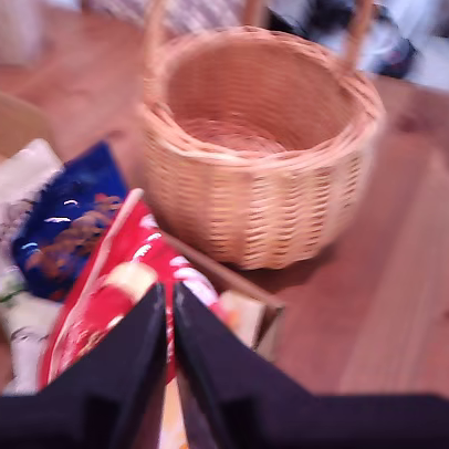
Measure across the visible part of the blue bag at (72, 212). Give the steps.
True size ≈ 11.5 cm
Opposite edges: (27, 287), (110, 150)
Size in pixels = √((110 − 27)² + (287 − 150)²) = 160 px
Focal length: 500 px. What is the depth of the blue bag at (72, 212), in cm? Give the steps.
Distance from the camera = focal length × true size / size in pixels = 500 × 11.5 / 160 = 35.9 cm
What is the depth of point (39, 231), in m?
0.34
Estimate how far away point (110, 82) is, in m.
0.70
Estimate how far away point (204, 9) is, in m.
0.73
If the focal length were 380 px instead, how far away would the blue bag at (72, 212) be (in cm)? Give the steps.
Distance from the camera = focal length × true size / size in pixels = 380 × 11.5 / 160 = 27.3 cm
